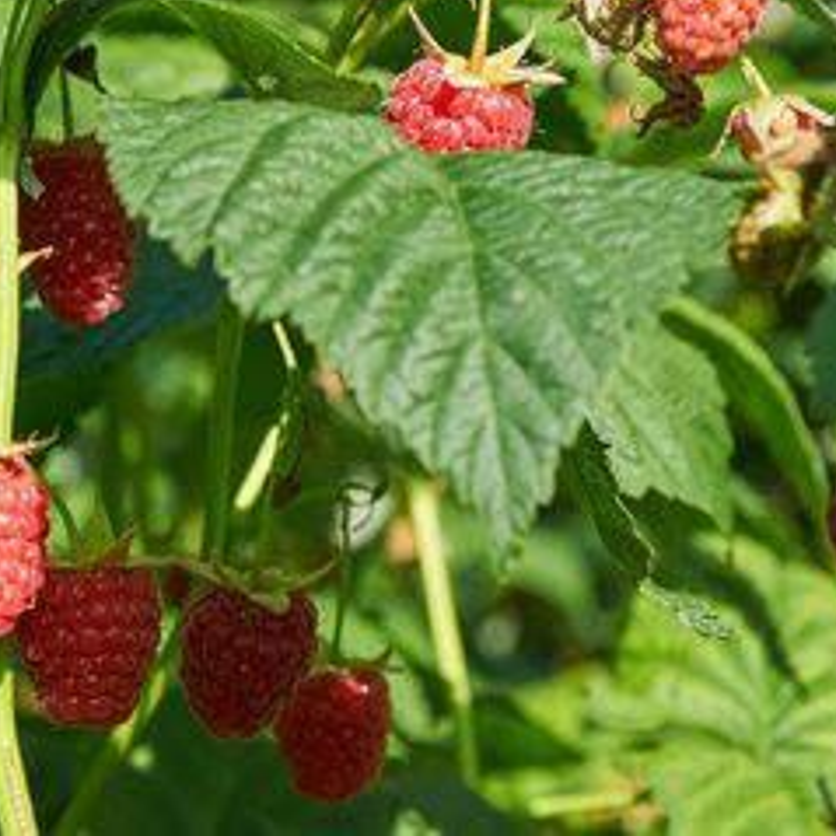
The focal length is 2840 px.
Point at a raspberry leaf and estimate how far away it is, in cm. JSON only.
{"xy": [424, 271], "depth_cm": 31.4}
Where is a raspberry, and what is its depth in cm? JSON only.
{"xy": [78, 232], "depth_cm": 37.6}
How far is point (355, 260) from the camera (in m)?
0.314
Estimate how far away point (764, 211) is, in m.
0.354
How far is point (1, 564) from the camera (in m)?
0.343
